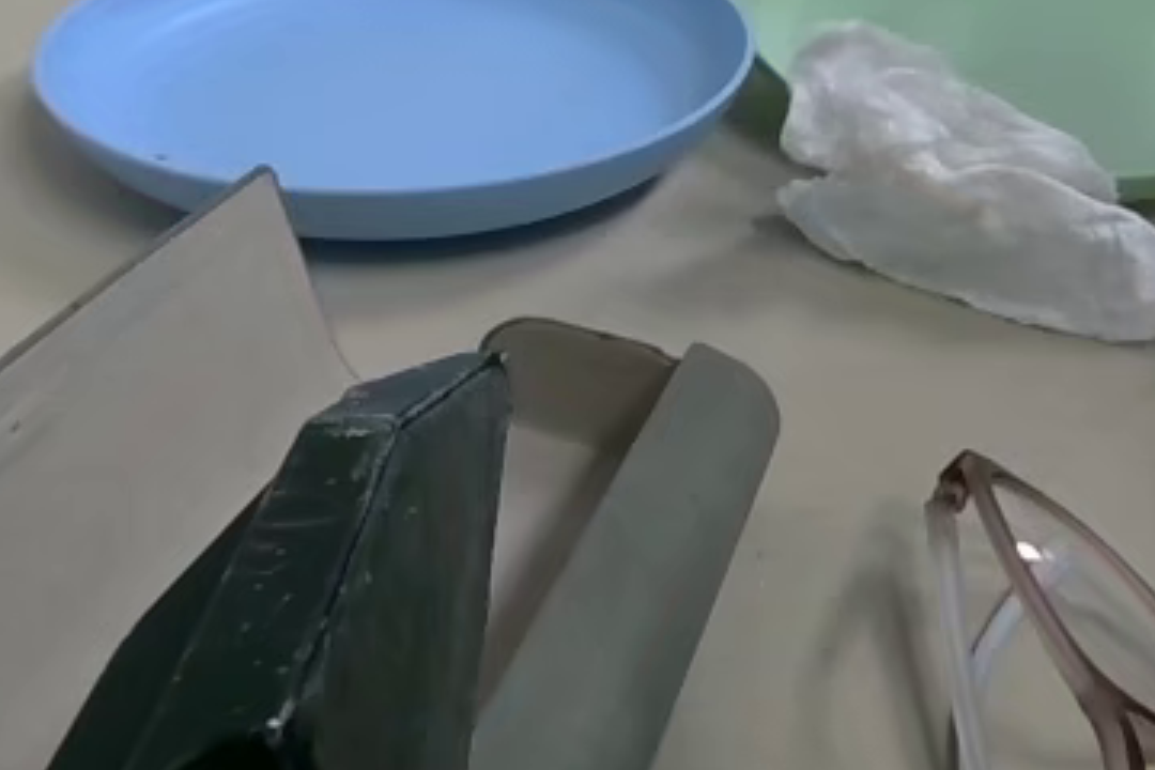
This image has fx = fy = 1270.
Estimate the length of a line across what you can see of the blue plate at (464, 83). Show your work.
True span: about 18.1 cm
Opposite edges: (36, 83), (739, 83)
Span in pixels = 739 - 36 = 703 px
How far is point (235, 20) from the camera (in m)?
0.391
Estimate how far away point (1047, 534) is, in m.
0.228
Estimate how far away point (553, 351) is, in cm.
23.4
